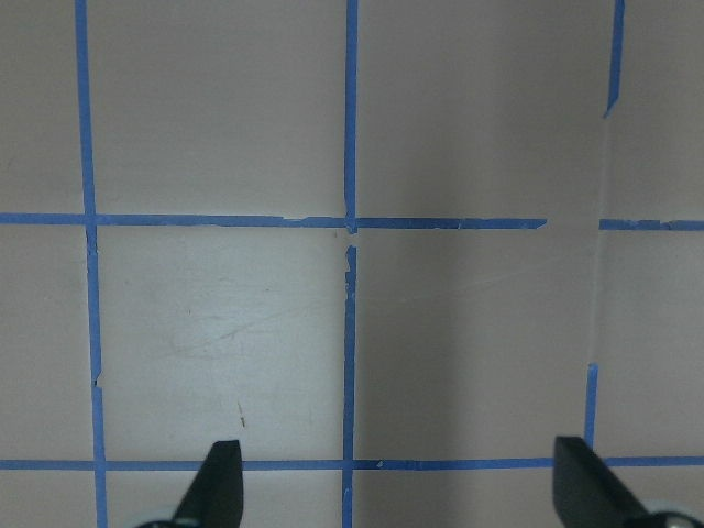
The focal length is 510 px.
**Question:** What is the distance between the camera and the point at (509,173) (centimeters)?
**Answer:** roughly 47.2 cm

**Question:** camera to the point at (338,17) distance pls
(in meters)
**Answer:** roughly 0.451 m

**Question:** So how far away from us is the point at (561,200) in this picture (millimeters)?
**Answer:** roughly 477 mm

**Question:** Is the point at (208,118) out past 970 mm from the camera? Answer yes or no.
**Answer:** no

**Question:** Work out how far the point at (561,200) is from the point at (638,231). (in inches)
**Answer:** roughly 3.2 in

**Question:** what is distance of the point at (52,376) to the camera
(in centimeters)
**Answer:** roughly 48.0 cm

